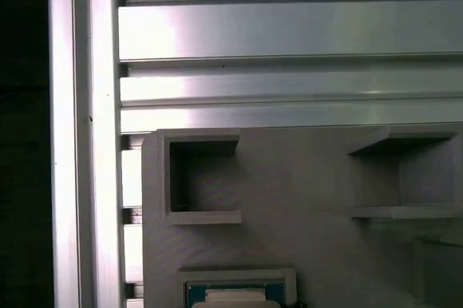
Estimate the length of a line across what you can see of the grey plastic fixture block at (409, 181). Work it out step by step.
Physical size: about 3.8 cm
Edges: (407, 126), (411, 218)
Size in pixels = sqrt((411 - 407)^2 + (218 - 126)^2) = 92 px
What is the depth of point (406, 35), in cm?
17.5
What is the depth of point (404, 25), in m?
0.175
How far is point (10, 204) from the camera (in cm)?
98.3
